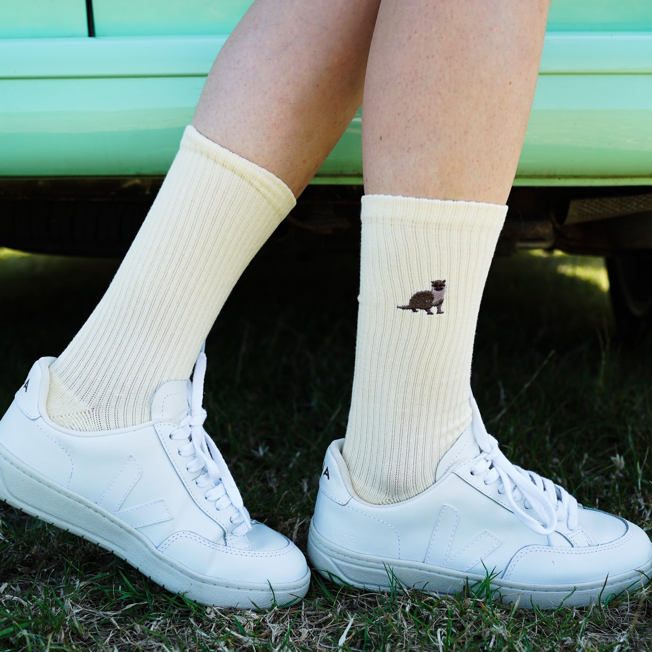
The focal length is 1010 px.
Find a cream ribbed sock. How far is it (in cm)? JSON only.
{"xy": [414, 341], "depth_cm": 79.1}
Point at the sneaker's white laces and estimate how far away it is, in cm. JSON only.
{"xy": [209, 455], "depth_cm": 84.0}
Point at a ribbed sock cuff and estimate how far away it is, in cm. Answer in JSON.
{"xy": [432, 213], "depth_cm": 76.4}
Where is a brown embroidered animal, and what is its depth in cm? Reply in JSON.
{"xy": [427, 299], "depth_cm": 78.4}
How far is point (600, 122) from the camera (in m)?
0.91
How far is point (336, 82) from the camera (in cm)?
84.2
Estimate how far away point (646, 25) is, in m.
0.92
